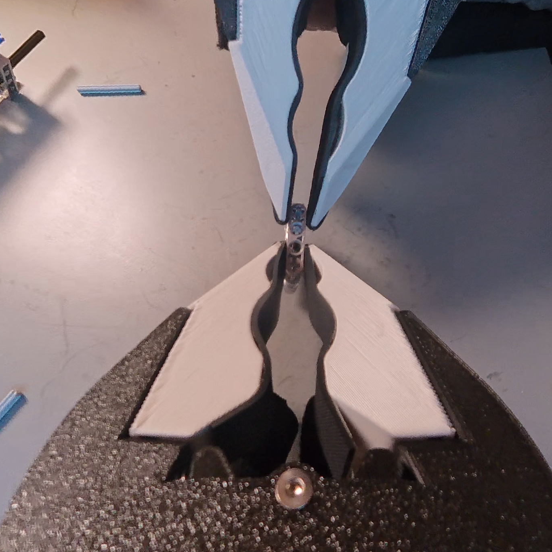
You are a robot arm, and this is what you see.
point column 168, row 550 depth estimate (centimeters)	5
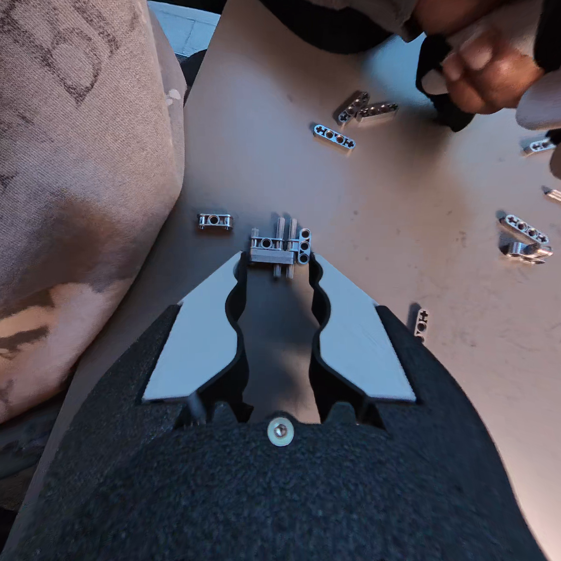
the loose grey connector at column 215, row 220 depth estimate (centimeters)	16
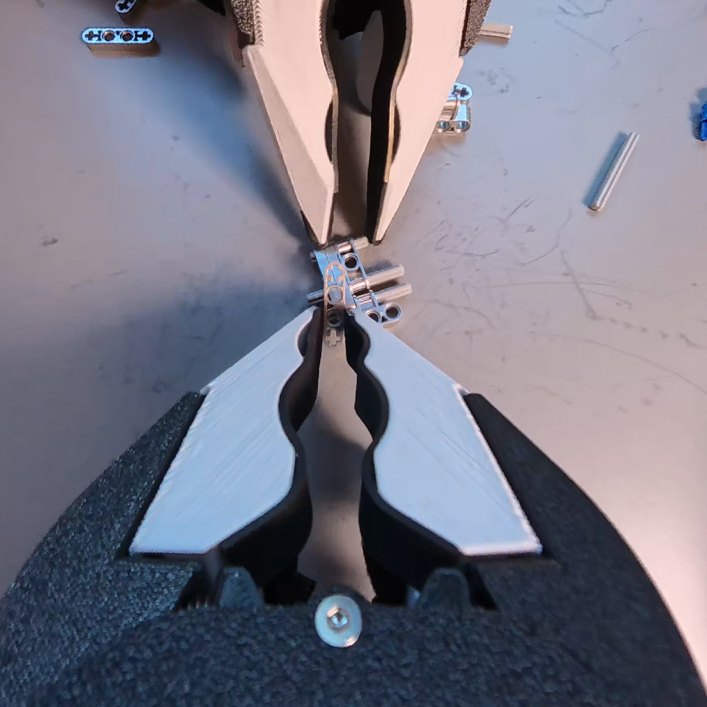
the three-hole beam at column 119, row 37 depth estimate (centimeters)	18
